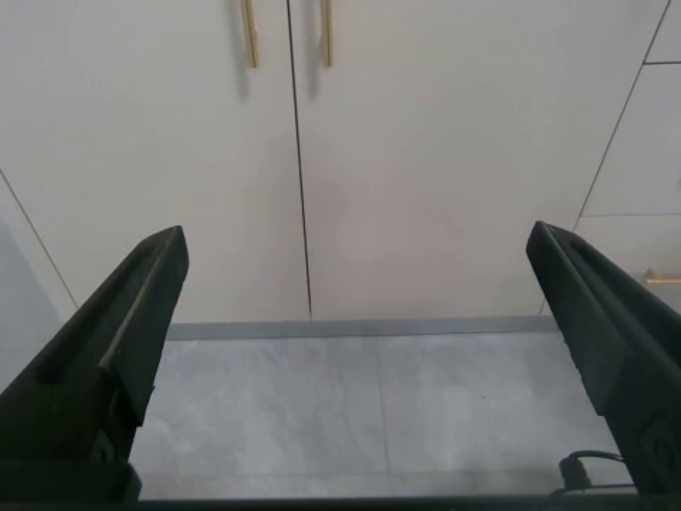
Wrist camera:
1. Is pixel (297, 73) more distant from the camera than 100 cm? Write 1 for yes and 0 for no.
0
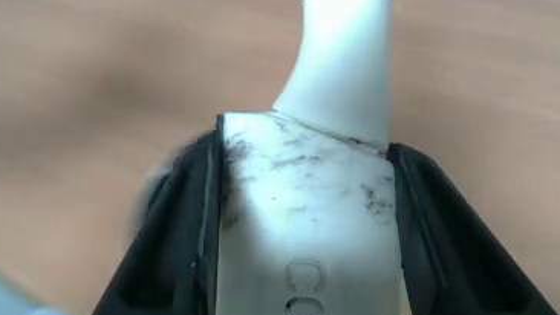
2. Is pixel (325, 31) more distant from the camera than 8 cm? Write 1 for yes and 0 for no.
1
